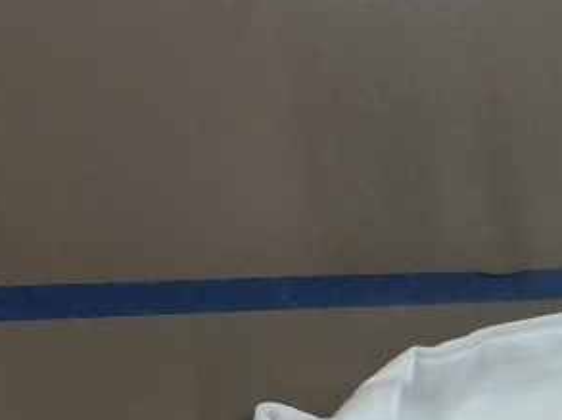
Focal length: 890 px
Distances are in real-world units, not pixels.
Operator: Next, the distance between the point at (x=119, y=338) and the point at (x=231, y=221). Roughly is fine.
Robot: About 0.05 m apart.
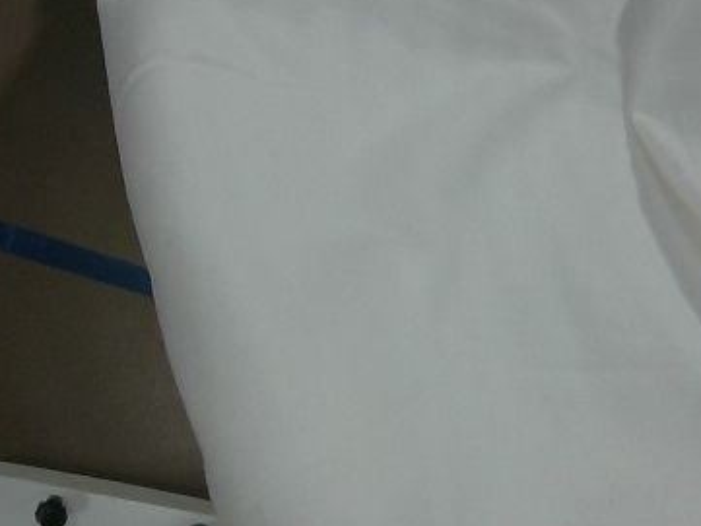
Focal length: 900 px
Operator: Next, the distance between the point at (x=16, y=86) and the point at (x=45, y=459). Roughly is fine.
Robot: About 0.13 m apart.
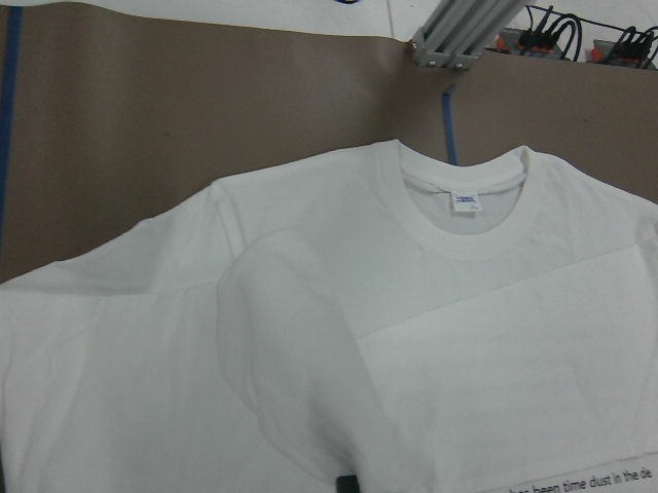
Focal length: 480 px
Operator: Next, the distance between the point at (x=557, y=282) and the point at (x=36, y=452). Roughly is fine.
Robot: About 0.47 m apart.
